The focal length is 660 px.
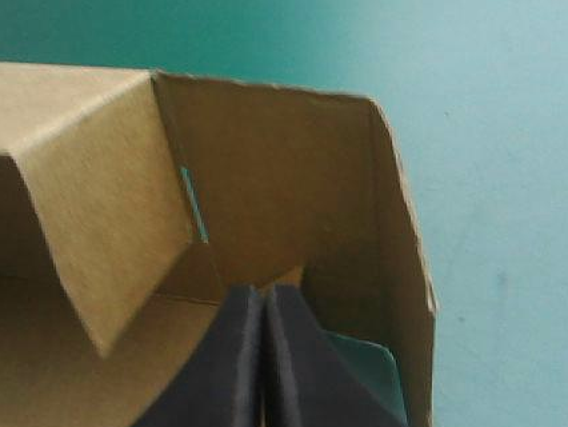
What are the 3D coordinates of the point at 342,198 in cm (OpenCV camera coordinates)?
(2.8, -0.8, 32.4)

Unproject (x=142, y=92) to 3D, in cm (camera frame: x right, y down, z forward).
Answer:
(-6.7, -5.7, 30.3)

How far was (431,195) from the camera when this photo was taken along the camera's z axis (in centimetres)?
45.4

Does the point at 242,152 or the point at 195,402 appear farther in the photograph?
the point at 242,152

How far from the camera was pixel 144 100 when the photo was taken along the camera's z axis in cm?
30.6

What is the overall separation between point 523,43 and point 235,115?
328 mm

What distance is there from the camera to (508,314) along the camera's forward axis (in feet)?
1.308

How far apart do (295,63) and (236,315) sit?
469 millimetres

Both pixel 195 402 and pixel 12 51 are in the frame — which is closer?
pixel 195 402

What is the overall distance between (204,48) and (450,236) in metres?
0.281

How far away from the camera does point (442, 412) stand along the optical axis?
37.0cm

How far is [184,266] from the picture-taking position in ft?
1.328

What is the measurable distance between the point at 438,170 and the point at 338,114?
0.650ft

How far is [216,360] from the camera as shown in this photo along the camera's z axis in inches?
3.64

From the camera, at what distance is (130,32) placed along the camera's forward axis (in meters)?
0.608

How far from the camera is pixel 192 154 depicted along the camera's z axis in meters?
0.331

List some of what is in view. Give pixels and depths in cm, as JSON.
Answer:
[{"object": "box", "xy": [279, 176], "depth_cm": 32.6}]

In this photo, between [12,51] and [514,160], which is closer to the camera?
[514,160]
